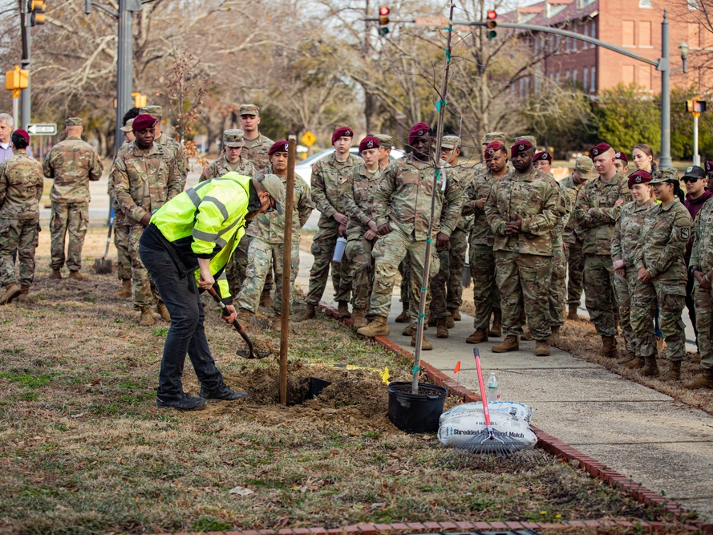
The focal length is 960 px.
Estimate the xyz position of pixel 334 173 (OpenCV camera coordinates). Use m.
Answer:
(-0.26, -1.14, 11.63)

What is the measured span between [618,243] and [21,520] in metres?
6.44

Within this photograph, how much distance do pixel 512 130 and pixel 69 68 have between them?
1772 centimetres

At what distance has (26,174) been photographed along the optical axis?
476 inches

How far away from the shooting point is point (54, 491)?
536 centimetres

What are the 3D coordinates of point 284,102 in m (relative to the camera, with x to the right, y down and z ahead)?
(-4.38, -10.03, 58.29)

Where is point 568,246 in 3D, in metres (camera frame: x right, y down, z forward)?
(2.63, -0.26, 11.94)

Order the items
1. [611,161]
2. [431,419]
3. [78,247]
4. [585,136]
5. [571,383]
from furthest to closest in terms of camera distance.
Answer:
[585,136] → [78,247] → [611,161] → [571,383] → [431,419]

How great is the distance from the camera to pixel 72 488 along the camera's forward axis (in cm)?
544

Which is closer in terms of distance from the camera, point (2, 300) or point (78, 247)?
point (2, 300)

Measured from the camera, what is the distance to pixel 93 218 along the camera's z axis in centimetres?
2630

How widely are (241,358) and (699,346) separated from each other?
4.16 metres

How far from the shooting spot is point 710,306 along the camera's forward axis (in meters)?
8.33

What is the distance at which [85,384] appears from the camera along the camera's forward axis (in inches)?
313

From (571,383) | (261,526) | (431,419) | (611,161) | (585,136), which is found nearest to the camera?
(261,526)

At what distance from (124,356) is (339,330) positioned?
276 centimetres

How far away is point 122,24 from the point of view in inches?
681

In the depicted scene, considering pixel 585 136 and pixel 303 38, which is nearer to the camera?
pixel 303 38

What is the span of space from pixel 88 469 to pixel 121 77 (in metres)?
12.6

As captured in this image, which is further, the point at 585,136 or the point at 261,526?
the point at 585,136

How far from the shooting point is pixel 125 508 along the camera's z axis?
5.10m

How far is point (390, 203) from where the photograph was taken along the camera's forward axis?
34.3ft

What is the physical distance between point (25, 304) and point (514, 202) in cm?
608
